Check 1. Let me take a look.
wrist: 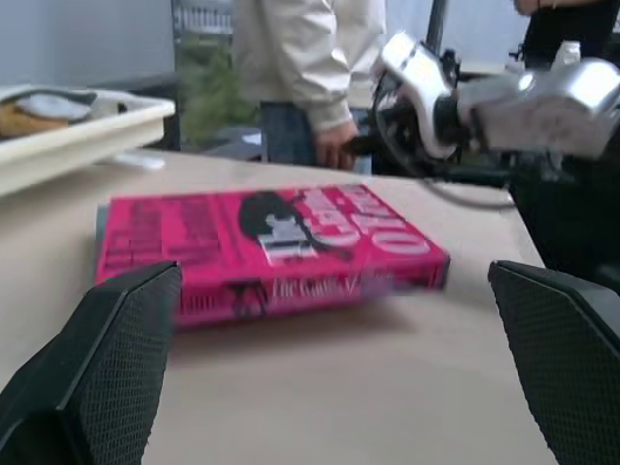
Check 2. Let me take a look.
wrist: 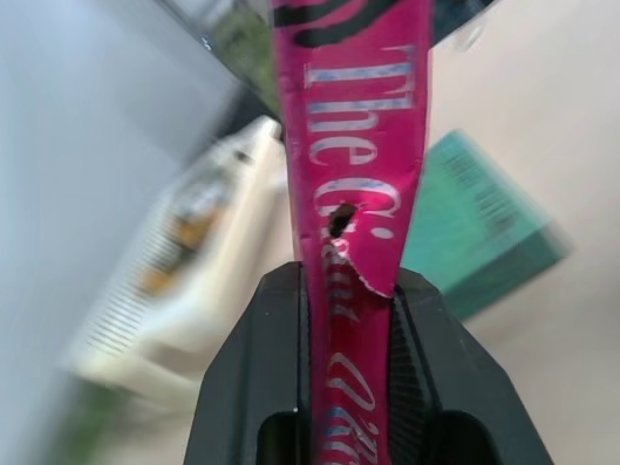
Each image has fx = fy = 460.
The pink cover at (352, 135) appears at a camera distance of 3.0in.
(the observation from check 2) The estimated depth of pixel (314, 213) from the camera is 3.0in.
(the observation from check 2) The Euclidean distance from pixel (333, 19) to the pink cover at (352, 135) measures 0.7in.
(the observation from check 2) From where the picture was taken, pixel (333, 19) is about 2.9in away.
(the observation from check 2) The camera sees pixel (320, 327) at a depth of 3.0in.
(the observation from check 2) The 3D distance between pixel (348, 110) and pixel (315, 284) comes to 1.1in.
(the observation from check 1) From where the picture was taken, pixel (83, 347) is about 2.5in away.
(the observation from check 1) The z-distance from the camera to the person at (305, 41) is 32.7in.
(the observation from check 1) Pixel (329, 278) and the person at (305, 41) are 25.5in apart.
